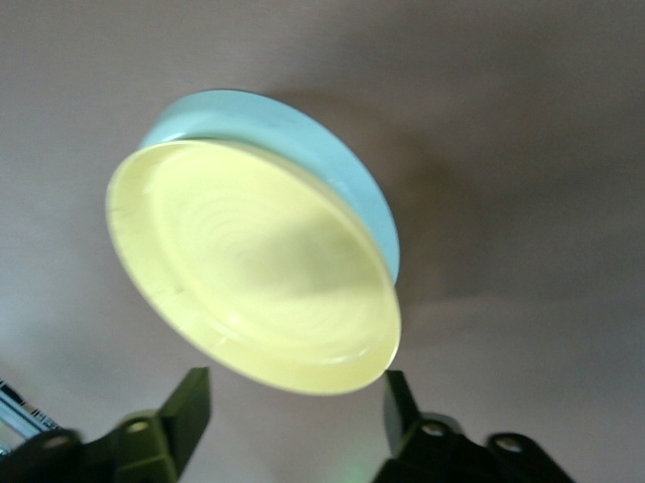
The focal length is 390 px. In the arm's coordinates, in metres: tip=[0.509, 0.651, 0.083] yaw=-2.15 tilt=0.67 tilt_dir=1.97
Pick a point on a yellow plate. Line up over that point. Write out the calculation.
Yellow plate: at (245, 252)
Spot straight below the gripper: (357, 276)
Gap right in the image ~ -0.074 m
Gap up in the image ~ -0.005 m (as if seen from straight overhead; perspective puts the point's pixel above the landing spot)
Image right, in the arm's axes = (cos(yaw), sin(yaw)) = (cos(-2.15), sin(-2.15)) = (-0.547, -0.837)
Image up, in the arm's axes = (-sin(yaw), cos(yaw)) = (0.837, -0.547)
Move = gap right * image right + gap up * image up = -0.074 * (-0.547, -0.837) + (-0.005) * (0.837, -0.547) = (0.036, 0.065) m
New position = tip + move = (0.509, 0.651) + (0.036, 0.065) = (0.545, 0.716) m
Distance to move = sqrt(0.036**2 + 0.065**2) = 0.074 m
Lined up already (within 0.02 m)? 0.074 >= 0.02, so no
